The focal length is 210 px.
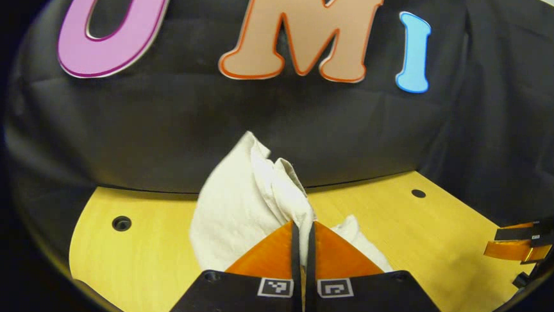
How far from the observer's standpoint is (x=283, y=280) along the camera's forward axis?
73mm

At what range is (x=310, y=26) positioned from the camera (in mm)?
268

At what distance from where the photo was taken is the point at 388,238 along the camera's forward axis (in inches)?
16.32

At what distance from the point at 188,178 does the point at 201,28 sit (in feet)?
1.03

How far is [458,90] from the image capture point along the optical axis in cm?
46.9

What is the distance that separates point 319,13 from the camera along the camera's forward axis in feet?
0.84

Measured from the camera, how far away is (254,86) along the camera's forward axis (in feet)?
1.03

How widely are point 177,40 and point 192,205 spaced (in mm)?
406

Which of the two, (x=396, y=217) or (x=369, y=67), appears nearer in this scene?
(x=369, y=67)

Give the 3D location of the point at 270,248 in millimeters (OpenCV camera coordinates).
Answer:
(-6, 60, 107)

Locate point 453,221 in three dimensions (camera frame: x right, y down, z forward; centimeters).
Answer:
(53.7, 25.8, 43.7)

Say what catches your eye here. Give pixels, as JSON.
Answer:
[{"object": "trousers", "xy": [245, 201]}]

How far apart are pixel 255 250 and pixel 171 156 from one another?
0.32m

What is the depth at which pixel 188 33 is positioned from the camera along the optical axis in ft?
0.75

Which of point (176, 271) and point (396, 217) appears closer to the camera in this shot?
point (176, 271)

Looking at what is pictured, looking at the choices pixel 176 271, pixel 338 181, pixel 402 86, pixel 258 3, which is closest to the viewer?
pixel 258 3

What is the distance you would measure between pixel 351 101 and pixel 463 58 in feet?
1.78

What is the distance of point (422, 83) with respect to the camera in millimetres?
410
